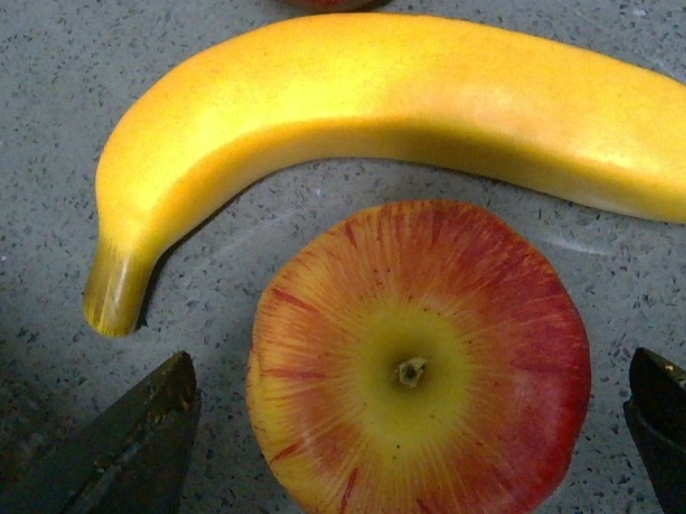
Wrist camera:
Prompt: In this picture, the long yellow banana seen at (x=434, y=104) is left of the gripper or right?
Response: I'd say right.

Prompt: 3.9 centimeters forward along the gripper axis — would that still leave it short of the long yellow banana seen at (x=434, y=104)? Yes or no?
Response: Yes.

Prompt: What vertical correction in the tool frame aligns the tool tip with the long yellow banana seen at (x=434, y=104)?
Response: You'd move 3.5 centimeters up.

